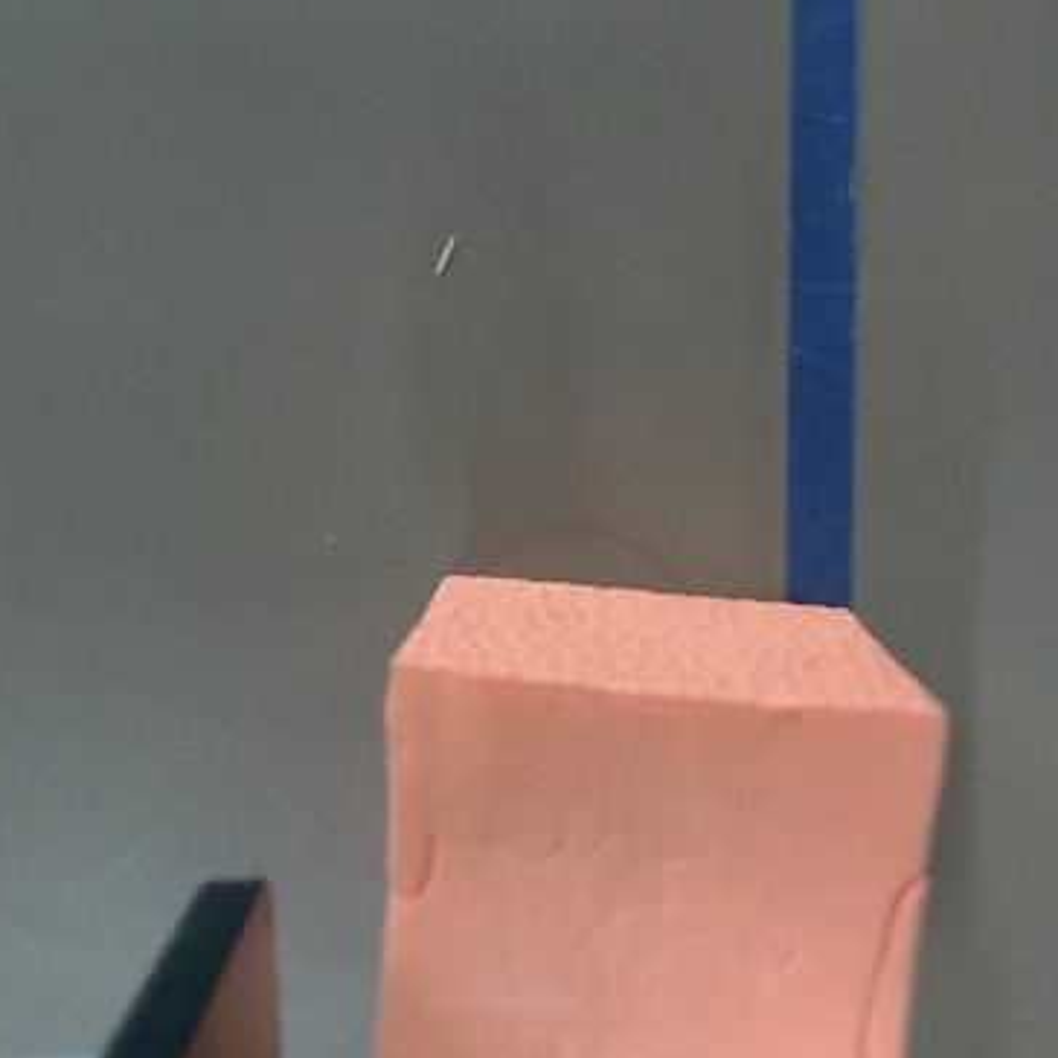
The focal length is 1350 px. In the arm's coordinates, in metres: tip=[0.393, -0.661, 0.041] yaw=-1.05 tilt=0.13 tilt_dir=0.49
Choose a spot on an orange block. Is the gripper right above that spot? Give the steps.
Orange block: pixel (664, 800)
Going straight down, the gripper lands at: (676, 906)
Error right in the picture ≈ -0.002 m
Error up in the picture ≈ 0.017 m
Picture right, in the arm's axes = (cos(yaw), sin(yaw)) = (cos(-1.05), sin(-1.05)) = (0.498, -0.867)
Picture up, in the arm's axes = (-sin(yaw), cos(yaw)) = (0.867, 0.498)
Move = error right × picture right + error up × picture up = -0.002 × (0.498, -0.867) + 0.017 × (0.867, 0.498) = (0.014, 0.010) m
Target = tip + move = (0.393, -0.661) + (0.014, 0.010) = (0.407, -0.651) m
Distance to move = √(0.014² + 0.010²) = 0.017 m
Lined up (within 0.02 m)? 0.017 < 0.02, so yes
